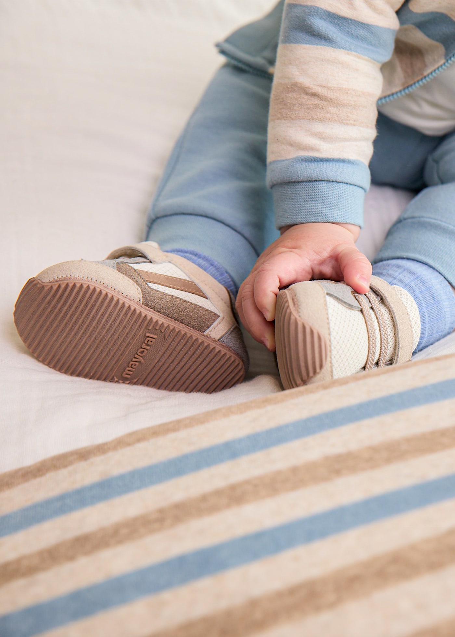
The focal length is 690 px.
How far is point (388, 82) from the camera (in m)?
0.45
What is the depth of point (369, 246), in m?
0.47
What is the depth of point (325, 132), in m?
0.39
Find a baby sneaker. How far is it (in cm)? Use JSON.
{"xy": [134, 321], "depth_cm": 33.5}
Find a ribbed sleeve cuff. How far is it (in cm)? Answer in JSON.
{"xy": [318, 203], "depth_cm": 38.6}
